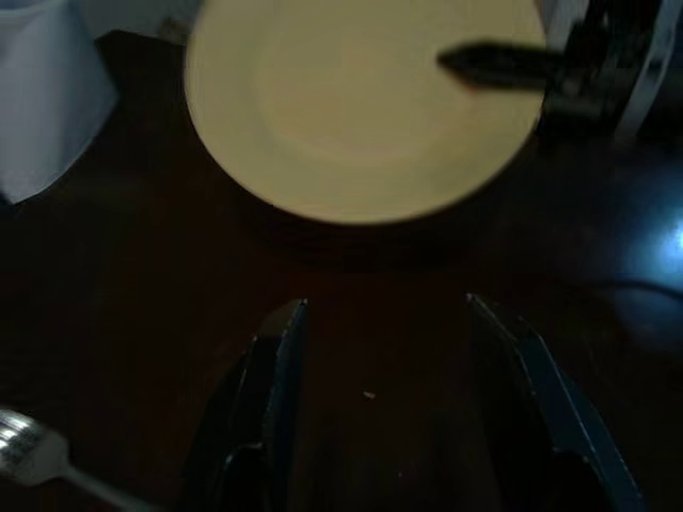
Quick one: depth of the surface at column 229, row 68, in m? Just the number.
0.289
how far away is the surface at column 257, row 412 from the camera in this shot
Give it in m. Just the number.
0.069
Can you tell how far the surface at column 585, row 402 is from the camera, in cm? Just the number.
6.8
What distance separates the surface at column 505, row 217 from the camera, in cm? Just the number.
30.2
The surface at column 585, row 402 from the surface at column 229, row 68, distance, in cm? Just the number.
29.0
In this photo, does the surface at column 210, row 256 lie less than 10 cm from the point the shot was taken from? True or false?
False.
